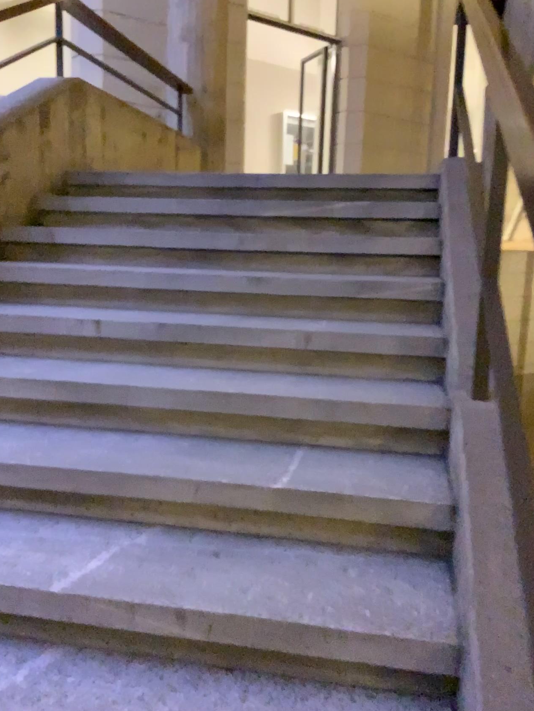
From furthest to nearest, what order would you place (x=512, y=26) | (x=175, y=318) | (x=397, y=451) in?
(x=512, y=26)
(x=175, y=318)
(x=397, y=451)

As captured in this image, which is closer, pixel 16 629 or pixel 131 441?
pixel 16 629

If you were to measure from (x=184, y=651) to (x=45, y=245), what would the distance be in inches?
78.4

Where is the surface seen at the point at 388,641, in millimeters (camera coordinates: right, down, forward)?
(235, 556, 1319)

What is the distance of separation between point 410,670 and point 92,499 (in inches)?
36.4

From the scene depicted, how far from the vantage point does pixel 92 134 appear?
399cm

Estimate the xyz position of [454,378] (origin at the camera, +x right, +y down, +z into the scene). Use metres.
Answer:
(0.51, 0.06, 1.86)

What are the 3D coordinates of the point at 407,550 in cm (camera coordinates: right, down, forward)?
(34, 47, 163)

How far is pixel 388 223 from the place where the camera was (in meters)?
2.92

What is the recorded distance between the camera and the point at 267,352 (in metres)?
2.33

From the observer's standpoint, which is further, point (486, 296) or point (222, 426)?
point (222, 426)

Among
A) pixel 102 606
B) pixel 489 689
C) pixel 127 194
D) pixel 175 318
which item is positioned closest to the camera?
pixel 489 689

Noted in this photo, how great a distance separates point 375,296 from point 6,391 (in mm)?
1328

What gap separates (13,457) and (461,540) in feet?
3.81

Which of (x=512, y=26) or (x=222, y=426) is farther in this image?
(x=512, y=26)

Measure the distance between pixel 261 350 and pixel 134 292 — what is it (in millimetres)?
679

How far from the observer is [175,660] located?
143cm

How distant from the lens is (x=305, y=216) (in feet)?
10.00

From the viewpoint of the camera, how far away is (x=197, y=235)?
292 cm

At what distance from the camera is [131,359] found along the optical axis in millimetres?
2296

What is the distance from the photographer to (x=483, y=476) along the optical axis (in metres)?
1.54

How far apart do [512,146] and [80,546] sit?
1.26 metres

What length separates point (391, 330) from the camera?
2.26 m
